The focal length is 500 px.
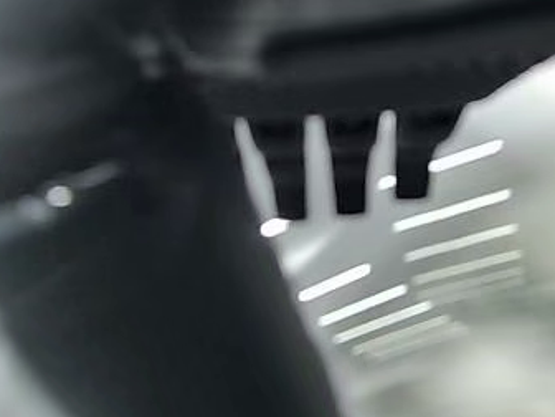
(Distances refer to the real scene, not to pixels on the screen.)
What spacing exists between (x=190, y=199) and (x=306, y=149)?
0.045 m

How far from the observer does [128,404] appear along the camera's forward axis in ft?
0.253

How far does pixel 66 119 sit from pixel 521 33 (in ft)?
0.191

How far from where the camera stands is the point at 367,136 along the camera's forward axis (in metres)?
0.104

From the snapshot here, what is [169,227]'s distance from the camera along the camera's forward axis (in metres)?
0.070

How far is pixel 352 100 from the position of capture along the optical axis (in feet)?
0.231

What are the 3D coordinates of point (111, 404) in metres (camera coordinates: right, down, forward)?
(-0.024, 0.028, 0.077)

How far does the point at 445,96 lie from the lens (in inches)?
2.81

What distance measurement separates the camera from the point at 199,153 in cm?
7.0

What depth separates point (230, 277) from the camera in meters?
0.072

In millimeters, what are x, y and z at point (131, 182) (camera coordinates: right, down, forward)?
(-19, -3, 68)

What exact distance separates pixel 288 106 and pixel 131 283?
0.033 metres

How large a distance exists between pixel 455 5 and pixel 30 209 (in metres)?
0.060

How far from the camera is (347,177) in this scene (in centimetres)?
11.6

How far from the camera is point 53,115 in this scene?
2.61 inches

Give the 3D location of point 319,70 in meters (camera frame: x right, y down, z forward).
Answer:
(0.005, -0.018, 0.064)

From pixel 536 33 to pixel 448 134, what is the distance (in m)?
0.043
